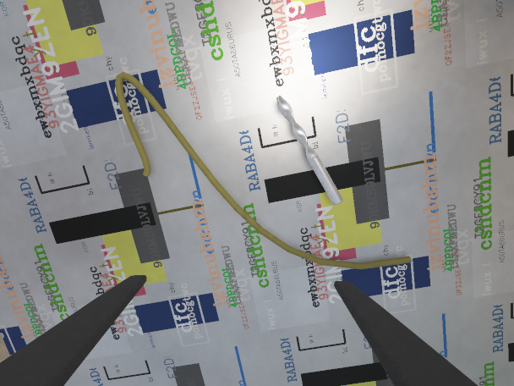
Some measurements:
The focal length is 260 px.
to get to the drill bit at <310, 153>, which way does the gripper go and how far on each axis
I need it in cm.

Estimate: 6.4cm to the right, 5.8cm up and 14.8cm forward.

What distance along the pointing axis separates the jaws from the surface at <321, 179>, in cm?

Roughly 14.6cm.

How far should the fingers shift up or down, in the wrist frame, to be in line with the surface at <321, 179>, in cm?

Estimate: 3.3cm up.

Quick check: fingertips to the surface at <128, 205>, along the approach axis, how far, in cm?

Approx. 15.6cm.

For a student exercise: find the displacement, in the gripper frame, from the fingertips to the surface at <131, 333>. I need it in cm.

Looks like 13.7cm to the left, 15.4cm down and 15.7cm forward.

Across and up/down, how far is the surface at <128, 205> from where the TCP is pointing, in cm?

Translate 12.7cm to the left and 0.3cm up.

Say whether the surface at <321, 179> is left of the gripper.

no

